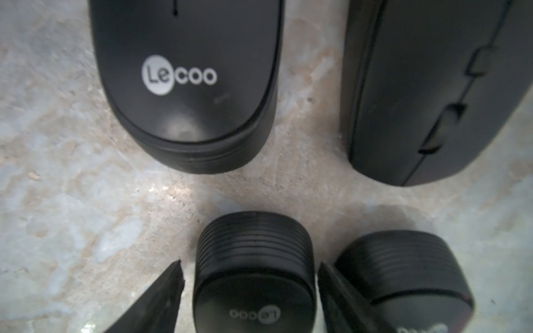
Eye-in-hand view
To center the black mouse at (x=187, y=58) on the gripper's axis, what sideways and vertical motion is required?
I'd say 1 inch to the left and 4 inches up.
